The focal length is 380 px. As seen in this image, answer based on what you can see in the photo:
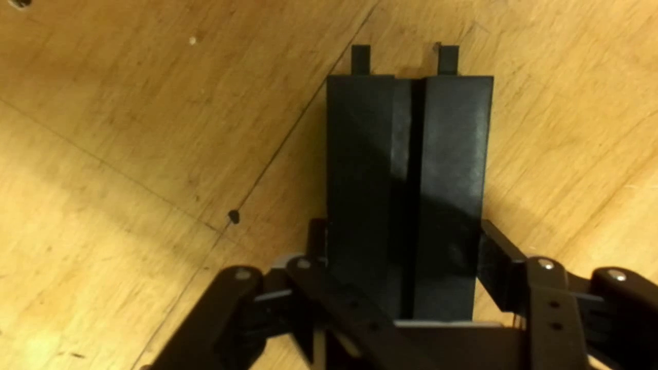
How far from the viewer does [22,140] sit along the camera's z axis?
0.526ft

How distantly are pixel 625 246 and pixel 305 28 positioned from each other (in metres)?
0.19

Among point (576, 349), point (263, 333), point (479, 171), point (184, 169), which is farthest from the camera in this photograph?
point (184, 169)

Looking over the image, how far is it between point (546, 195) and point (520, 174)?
17 millimetres

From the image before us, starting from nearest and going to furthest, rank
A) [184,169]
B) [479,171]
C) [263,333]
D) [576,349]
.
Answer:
[576,349] → [263,333] → [479,171] → [184,169]

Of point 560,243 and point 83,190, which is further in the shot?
point 560,243

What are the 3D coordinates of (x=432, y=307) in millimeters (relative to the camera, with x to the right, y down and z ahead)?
(43, 50, 158)

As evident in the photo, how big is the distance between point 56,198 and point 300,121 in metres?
0.11

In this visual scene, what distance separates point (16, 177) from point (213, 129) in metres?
0.09

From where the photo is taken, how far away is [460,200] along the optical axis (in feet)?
0.49

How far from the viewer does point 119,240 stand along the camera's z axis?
171mm

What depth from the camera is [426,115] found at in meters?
0.14

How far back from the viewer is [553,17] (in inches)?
6.51

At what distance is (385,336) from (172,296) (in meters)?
0.13

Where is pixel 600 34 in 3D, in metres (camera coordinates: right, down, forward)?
(0.120, -0.068, 0.168)

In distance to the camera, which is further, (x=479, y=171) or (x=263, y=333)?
(x=479, y=171)

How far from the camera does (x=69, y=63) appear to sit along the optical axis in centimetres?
15.6

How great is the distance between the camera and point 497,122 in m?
0.17

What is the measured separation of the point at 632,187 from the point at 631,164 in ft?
0.04

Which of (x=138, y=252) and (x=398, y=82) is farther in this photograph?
(x=138, y=252)

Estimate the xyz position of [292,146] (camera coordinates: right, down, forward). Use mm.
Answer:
(-17, -18, 168)

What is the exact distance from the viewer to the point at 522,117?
17.3 cm

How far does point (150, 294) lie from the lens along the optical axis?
0.18 meters
